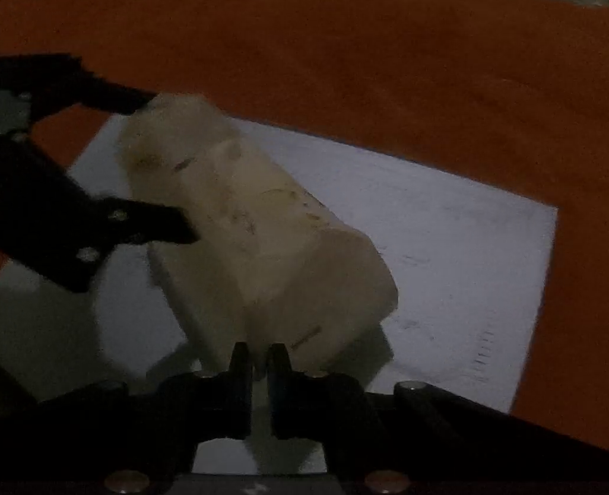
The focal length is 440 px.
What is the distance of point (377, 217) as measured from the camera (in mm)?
259

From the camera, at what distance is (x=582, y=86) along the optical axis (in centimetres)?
31.5

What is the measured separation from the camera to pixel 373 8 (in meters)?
0.41

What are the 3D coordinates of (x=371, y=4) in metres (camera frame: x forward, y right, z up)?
(0.410, 0.075, 0.253)

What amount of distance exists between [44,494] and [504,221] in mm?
255

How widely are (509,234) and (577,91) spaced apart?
0.19 m

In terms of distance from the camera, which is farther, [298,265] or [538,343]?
[538,343]

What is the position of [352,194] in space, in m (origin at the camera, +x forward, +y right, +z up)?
(0.268, 0.029, 0.032)

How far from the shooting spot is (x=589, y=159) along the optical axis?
28.7cm

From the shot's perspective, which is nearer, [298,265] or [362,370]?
[298,265]

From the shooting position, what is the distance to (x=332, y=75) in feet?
1.23

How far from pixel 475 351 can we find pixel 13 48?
0.76 meters

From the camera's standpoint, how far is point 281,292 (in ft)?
0.48

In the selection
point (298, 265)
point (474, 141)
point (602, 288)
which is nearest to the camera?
point (298, 265)

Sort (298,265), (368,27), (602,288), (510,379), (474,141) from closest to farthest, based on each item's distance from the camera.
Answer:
(298,265), (510,379), (602,288), (474,141), (368,27)

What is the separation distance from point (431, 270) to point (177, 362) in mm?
153

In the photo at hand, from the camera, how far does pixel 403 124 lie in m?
0.34

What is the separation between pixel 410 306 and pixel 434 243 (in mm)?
41

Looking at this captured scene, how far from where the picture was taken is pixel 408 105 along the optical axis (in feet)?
1.13

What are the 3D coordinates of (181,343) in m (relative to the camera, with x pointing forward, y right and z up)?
(0.247, -0.071, -0.056)

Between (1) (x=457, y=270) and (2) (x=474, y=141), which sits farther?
(2) (x=474, y=141)

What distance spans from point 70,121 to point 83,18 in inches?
9.68

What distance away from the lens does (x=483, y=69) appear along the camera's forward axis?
34.5cm
